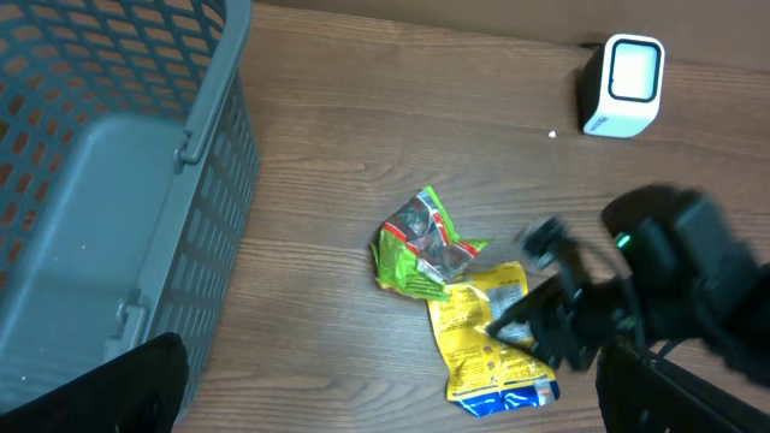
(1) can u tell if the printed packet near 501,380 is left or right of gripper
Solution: Right
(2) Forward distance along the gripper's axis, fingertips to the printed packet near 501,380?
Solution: 0.263 meters
